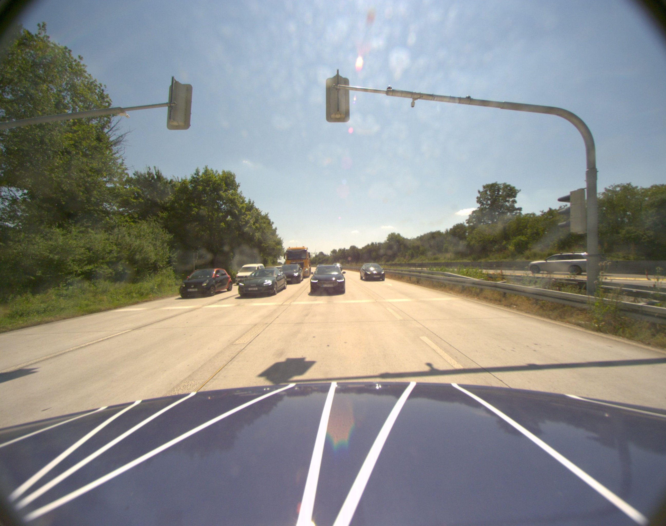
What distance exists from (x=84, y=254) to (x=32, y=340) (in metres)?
7.82

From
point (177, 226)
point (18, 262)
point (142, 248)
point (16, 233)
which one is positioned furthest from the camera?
point (177, 226)

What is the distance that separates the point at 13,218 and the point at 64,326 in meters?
7.99

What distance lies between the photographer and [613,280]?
14657 millimetres

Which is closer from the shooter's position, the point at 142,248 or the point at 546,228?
the point at 142,248

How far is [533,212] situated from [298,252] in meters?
29.3

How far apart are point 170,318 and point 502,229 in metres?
40.7

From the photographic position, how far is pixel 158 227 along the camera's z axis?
2037 centimetres

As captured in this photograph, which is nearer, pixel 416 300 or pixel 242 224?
pixel 416 300

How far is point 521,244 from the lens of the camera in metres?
29.3

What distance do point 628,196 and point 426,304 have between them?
2545 centimetres

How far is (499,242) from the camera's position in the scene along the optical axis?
109 feet

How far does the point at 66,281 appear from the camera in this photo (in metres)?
11.7

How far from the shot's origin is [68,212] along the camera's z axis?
1416cm

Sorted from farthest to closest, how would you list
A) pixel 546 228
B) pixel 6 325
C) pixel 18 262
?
pixel 546 228
pixel 18 262
pixel 6 325

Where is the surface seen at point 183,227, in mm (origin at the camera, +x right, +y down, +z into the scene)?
(-14660, -3716, 22651)

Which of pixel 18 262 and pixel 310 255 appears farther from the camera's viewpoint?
pixel 310 255

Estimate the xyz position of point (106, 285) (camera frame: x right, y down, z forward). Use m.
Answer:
(-12.09, 1.08, 12.42)

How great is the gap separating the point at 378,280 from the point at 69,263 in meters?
19.9

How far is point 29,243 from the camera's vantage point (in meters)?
10.9

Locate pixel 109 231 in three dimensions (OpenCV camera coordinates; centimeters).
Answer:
(-1529, -231, 1589)

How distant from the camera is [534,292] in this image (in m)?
7.27

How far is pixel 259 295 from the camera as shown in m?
11.5
